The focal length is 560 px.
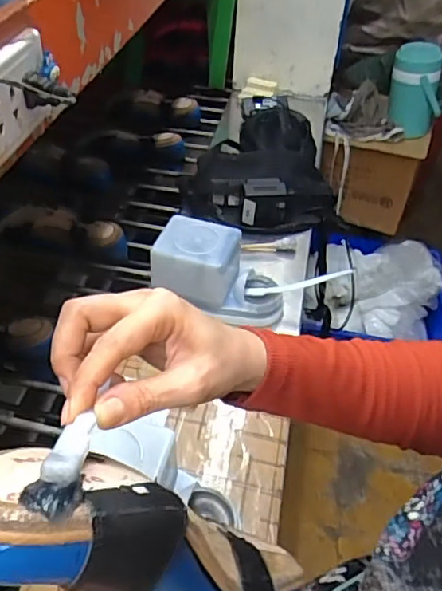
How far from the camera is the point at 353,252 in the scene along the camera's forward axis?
66.80 inches

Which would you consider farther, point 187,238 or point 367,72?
point 367,72

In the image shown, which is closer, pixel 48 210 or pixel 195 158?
pixel 48 210

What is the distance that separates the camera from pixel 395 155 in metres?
1.501

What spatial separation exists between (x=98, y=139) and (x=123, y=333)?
96.9 centimetres

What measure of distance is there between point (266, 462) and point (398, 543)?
0.397 m

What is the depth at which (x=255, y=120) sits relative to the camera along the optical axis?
118.7cm

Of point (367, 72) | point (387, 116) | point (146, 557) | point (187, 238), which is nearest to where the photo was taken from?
point (146, 557)

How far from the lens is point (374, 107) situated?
151.5 centimetres

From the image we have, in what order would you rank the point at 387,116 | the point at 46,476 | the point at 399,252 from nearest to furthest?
the point at 46,476
the point at 387,116
the point at 399,252

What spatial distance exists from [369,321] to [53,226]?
90.3 centimetres

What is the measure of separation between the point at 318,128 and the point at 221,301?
0.885 metres

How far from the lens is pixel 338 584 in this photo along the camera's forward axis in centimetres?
44.5

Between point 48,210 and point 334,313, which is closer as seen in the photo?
point 48,210

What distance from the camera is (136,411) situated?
0.284 meters

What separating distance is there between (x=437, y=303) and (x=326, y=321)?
0.510 metres

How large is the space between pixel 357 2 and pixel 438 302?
1.350 metres

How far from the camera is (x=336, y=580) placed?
17.81 inches

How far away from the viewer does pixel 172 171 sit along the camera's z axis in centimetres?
122.4

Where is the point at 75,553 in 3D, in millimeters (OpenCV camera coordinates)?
(-54, 95, 211)

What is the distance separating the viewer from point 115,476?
0.846 feet

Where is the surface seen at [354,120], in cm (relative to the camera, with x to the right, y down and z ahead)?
(36.4, -47.5, 151.0)

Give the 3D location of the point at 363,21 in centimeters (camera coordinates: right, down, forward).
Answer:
(59.0, -113.0, 227.1)
